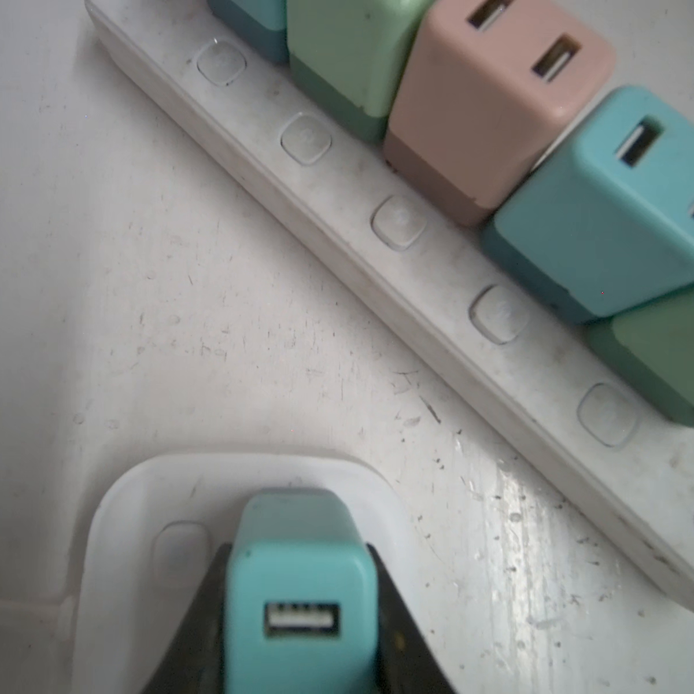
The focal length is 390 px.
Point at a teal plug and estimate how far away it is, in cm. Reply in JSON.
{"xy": [300, 630], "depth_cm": 6.8}
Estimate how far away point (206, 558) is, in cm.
13.1
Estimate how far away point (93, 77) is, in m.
0.173
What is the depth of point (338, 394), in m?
0.149
